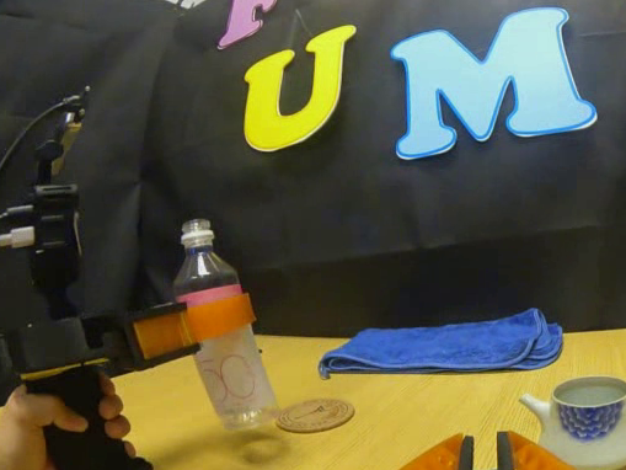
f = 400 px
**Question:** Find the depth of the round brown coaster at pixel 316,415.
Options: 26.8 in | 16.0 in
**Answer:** 16.0 in

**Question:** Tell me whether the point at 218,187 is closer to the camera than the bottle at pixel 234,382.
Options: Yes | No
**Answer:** No

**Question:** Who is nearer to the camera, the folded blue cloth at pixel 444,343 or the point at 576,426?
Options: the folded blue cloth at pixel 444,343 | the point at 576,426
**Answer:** the point at 576,426

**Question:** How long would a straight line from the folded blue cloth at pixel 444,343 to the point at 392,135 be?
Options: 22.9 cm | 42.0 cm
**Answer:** 42.0 cm

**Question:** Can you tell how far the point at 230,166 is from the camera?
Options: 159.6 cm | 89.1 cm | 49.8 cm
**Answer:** 89.1 cm

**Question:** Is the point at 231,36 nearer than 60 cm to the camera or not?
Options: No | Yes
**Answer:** No

